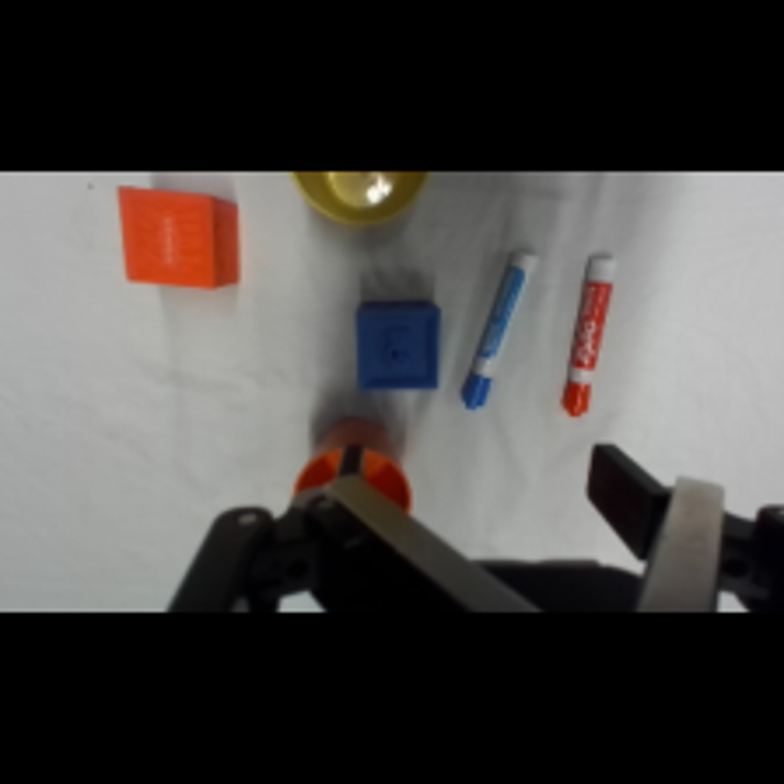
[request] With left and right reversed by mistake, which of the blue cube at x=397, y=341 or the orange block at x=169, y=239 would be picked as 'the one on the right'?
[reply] The orange block
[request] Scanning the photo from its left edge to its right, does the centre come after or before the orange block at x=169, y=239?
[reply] After
